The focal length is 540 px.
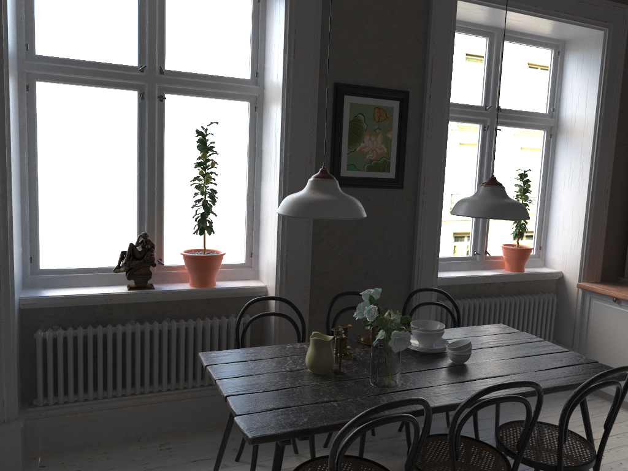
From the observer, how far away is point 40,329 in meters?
2.89

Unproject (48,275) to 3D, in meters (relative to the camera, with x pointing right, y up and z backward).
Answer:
(-1.64, -0.22, -3.08)

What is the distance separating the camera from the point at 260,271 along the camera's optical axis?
3.52 m

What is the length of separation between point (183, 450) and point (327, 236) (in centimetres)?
150

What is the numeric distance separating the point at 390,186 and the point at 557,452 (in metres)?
1.81

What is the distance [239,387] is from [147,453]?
3.99ft

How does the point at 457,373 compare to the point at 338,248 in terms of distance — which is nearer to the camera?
the point at 457,373

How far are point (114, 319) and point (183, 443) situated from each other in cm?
83

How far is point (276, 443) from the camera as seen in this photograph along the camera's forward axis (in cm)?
205

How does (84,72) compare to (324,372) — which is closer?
(324,372)

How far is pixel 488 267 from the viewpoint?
4378 millimetres

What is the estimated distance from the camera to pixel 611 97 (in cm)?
415

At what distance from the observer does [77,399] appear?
3000 mm

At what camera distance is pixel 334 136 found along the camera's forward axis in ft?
10.7

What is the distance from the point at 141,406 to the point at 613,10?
4260 millimetres

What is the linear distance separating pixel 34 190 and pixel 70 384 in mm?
1084

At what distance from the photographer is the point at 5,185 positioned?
8.47ft

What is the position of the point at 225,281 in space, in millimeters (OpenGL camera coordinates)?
(-714, -291, -3460)

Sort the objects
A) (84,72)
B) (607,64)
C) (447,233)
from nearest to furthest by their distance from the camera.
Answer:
(84,72) → (607,64) → (447,233)

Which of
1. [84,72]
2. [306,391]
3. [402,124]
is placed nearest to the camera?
[306,391]

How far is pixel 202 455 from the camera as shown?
3.07 metres

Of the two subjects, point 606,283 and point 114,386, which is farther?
point 606,283

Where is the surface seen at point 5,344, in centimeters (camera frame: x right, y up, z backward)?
(-163, -54, -267)
